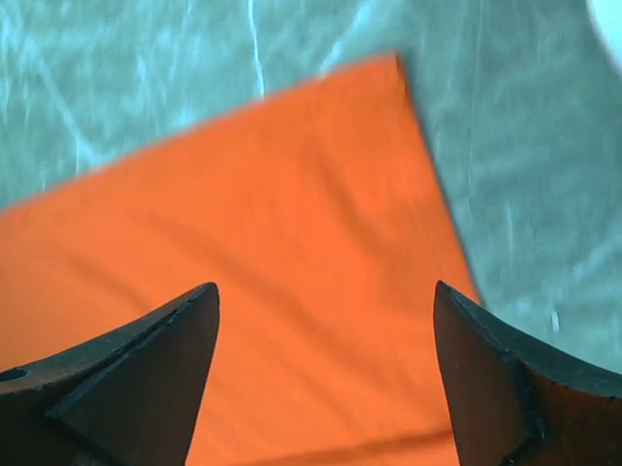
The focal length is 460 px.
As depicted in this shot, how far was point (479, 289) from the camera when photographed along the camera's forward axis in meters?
0.258

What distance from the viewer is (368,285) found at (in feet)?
0.899

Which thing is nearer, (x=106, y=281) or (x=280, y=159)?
(x=280, y=159)

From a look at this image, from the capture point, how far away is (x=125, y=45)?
284mm

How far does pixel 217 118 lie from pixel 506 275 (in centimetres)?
19.2

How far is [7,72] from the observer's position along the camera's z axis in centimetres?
31.1

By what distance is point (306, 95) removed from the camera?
0.260m

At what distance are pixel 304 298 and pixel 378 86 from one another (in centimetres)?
13.4

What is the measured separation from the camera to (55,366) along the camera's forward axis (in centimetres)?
8.4

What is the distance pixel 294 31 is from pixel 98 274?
21.1cm

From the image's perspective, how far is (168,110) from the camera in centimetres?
28.6

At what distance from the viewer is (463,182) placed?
0.813 feet

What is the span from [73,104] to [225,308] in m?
0.164

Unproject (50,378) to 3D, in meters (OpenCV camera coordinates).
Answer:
(-0.042, 0.023, 0.075)

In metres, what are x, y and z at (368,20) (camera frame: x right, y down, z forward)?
(0.031, -0.114, 0.243)

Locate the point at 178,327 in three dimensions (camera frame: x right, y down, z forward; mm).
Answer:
(-33, 24, 117)

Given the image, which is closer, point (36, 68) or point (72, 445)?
point (72, 445)

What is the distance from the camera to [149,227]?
308 millimetres

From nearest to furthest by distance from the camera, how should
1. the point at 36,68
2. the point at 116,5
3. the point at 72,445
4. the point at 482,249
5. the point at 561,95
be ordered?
the point at 72,445 → the point at 561,95 → the point at 482,249 → the point at 116,5 → the point at 36,68

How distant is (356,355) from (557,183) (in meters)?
0.154

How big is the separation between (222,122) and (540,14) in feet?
0.596

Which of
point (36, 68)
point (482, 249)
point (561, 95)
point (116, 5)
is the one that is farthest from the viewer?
point (36, 68)

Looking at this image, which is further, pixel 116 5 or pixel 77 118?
pixel 77 118
